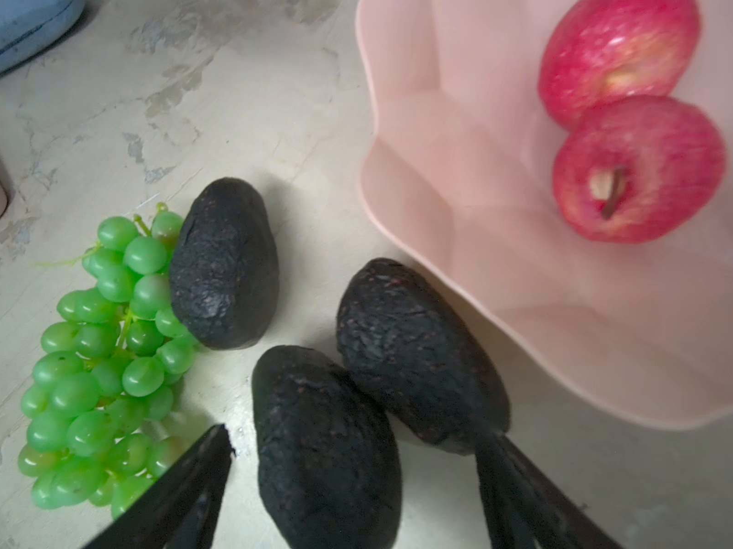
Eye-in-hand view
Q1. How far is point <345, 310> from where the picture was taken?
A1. 0.133 metres.

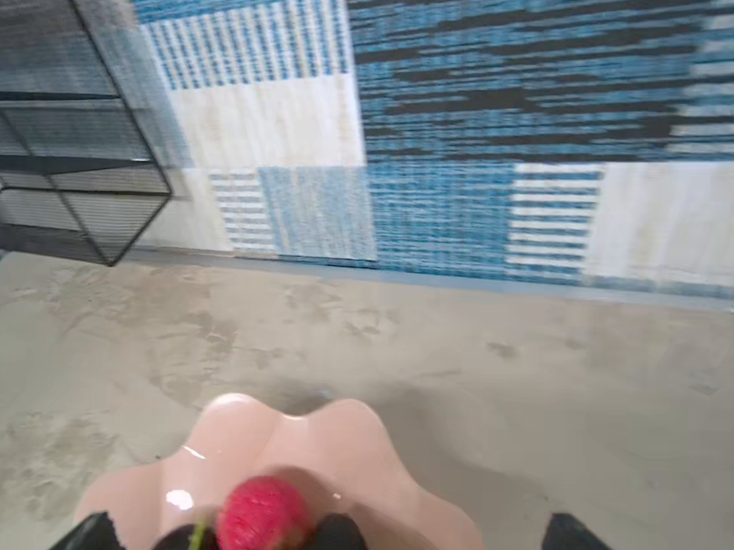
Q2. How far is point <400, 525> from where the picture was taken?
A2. 0.261 metres.

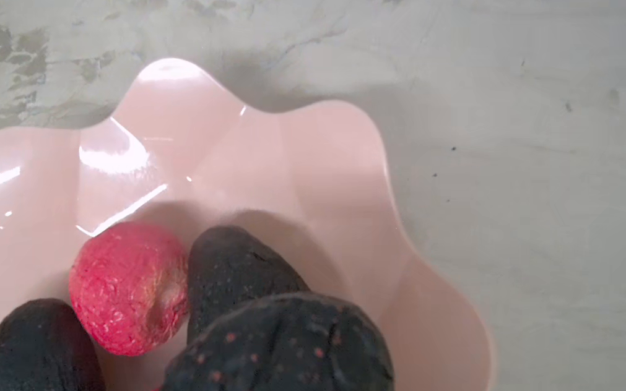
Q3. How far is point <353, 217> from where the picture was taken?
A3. 0.187 metres.

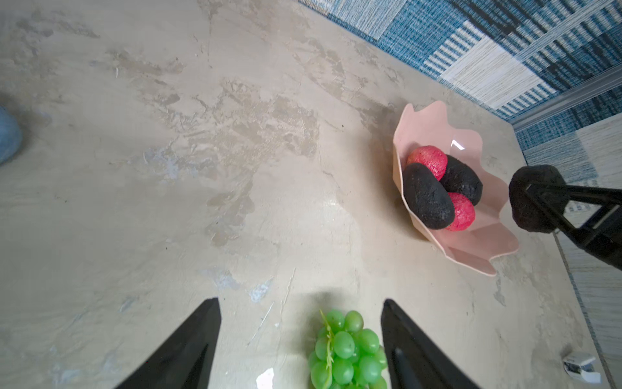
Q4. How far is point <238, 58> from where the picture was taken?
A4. 0.303 metres.

